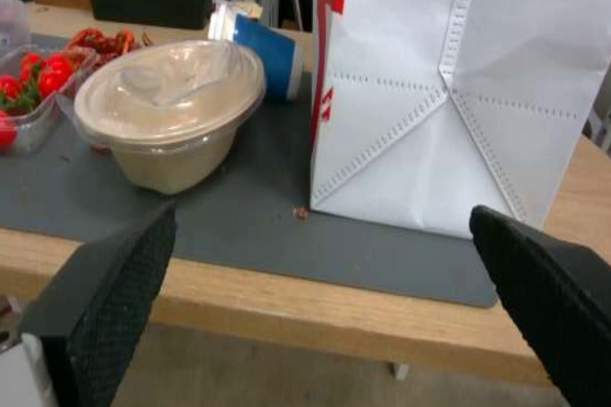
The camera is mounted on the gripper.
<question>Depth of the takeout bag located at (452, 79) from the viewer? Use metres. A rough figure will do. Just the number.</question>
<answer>0.28</answer>
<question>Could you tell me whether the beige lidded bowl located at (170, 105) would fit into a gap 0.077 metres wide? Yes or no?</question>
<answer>no</answer>
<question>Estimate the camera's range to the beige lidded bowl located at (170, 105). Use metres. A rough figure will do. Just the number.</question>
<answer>0.30</answer>
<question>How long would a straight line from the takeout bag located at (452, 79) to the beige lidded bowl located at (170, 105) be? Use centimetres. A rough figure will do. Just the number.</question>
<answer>23</answer>
